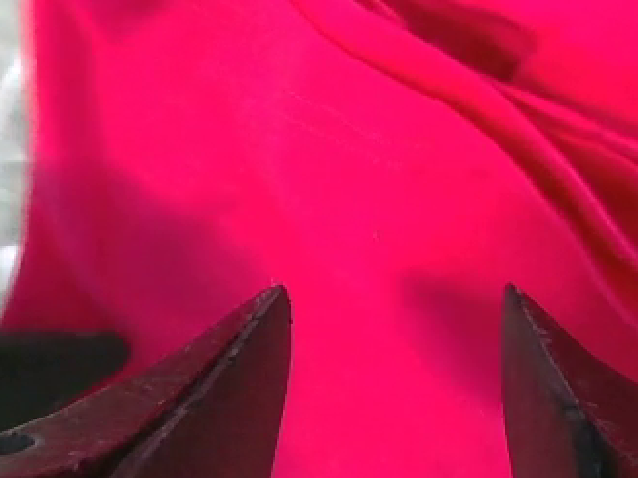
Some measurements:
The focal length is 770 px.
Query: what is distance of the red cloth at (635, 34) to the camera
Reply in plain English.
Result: It's roughly 17 centimetres from the lens.
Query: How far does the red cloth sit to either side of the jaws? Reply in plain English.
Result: Approximately 5 centimetres right.
